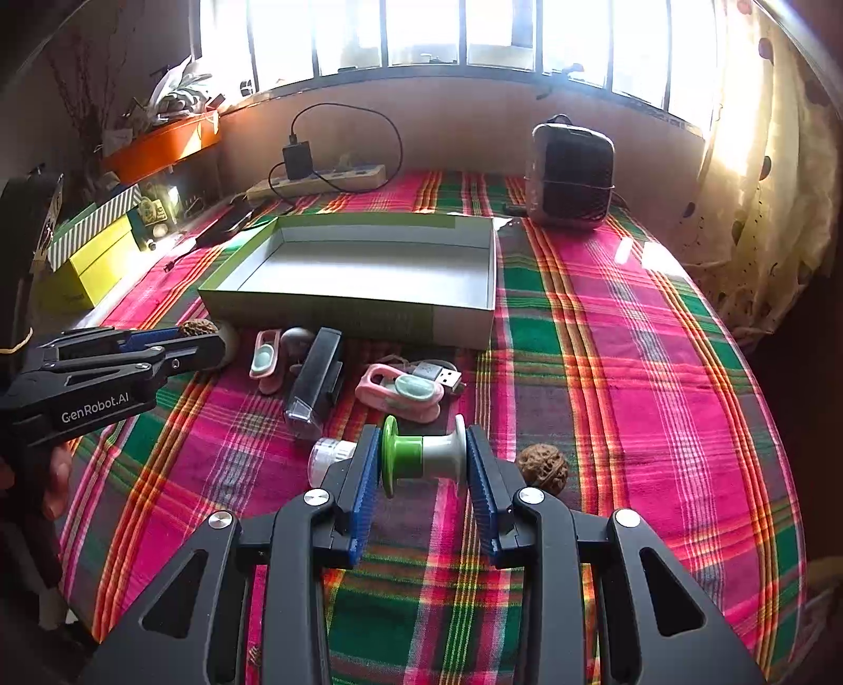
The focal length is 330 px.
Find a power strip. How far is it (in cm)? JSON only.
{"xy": [319, 185], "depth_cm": 47.6}
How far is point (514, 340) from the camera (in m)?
0.22
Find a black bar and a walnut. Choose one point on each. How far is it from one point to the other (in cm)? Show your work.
Black bar: at (316, 377), depth ≈ 17.3 cm
Walnut: at (198, 327), depth ≈ 16.0 cm
Gap across the image ≈ 8.0 cm
Depth gap = 17.3 − 16.0 = 1.3 cm
Straight-line distance = √(gap across the image² + depth gap²) = √(8.0² + 1.3²) = 8.1 cm
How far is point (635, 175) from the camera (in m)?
0.47
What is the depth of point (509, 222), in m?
0.37
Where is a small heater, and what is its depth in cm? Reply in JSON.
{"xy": [572, 177], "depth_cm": 30.7}
